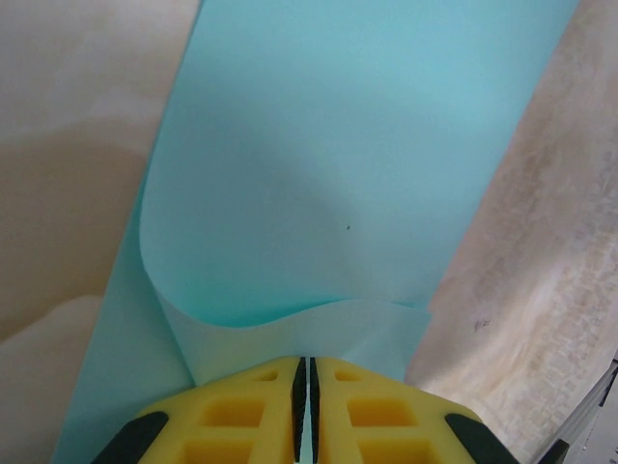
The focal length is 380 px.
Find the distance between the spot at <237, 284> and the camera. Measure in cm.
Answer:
The depth is 7.5 cm.
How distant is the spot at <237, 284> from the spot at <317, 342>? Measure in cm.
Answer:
About 3.1 cm, straight-line.
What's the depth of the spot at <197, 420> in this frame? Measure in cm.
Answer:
Depth: 6.2 cm.
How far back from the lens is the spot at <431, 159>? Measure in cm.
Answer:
Around 10.1 cm.
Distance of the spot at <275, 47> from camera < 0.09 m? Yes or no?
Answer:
Yes.
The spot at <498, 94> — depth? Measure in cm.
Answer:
11.1 cm, roughly.
